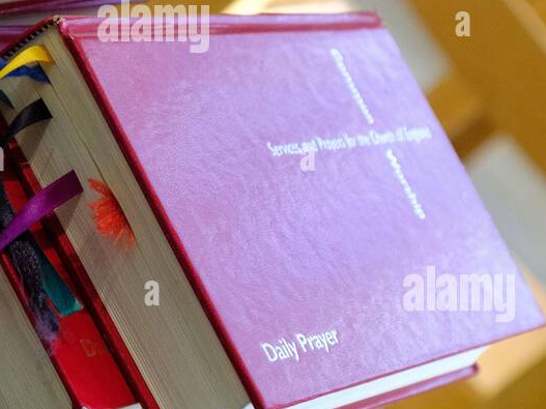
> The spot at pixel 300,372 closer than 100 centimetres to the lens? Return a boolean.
true
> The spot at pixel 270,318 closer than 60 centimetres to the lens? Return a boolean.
false
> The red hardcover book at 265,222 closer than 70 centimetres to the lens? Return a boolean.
false
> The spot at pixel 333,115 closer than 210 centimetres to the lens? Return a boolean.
true
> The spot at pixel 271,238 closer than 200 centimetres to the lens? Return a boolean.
true
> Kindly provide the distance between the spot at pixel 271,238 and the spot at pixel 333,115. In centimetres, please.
11.7
